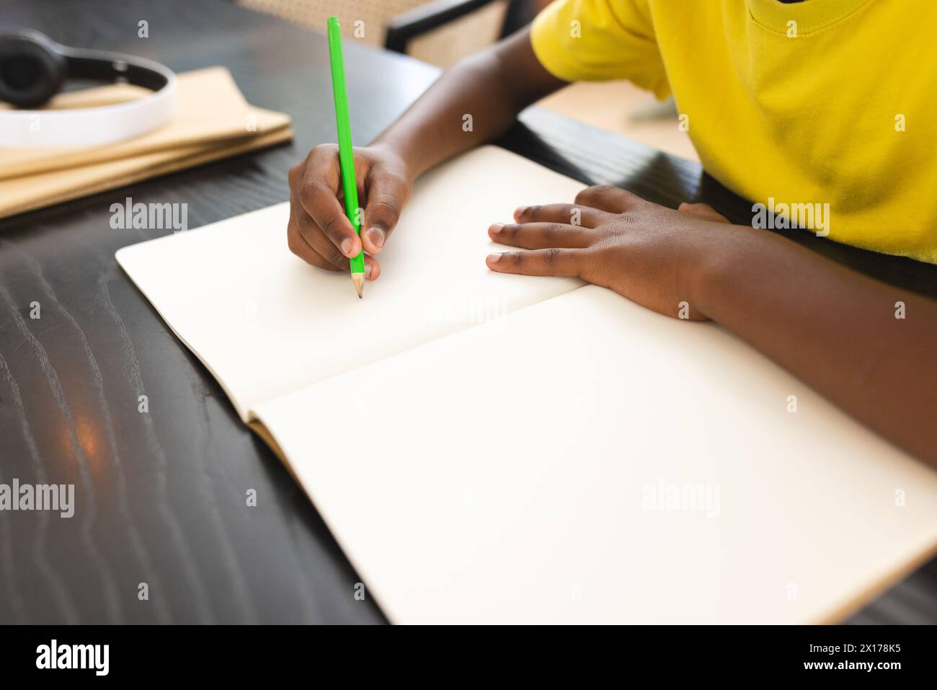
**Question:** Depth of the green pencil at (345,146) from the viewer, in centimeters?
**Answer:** Roughly 57.6 centimeters

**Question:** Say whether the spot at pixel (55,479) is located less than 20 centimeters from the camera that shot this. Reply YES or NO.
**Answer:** NO

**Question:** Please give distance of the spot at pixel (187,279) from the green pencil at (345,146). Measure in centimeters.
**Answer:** Roughly 10.8 centimeters

